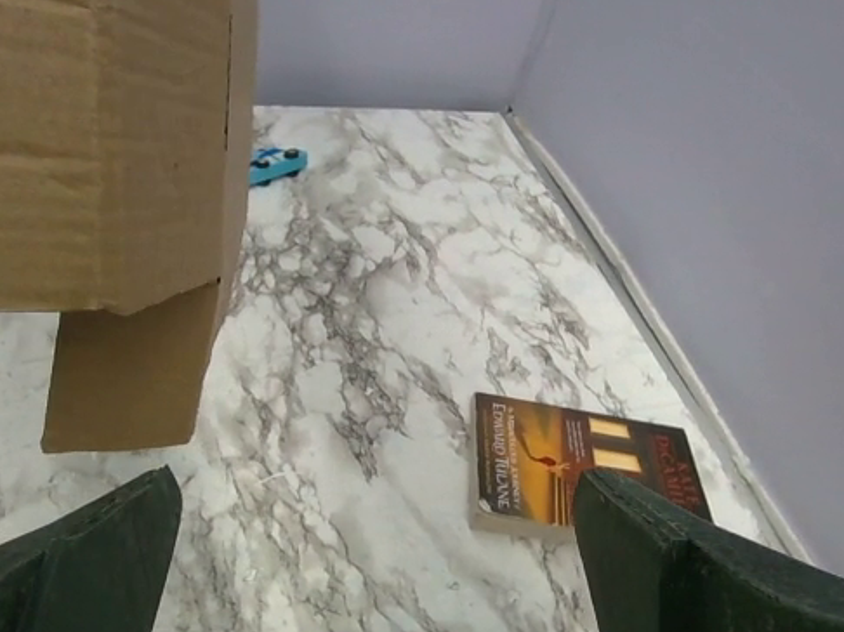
> Give the along-axis distance from the fingertip plane to the book at (532, 447). [mm] Say it as you would aloud.
two hundred forty-seven millimetres
> Exercise: find the lateral displacement from the fingertips to the book at (532, 447). [mm] Say it as you would aloud.
right by one hundred fifteen millimetres
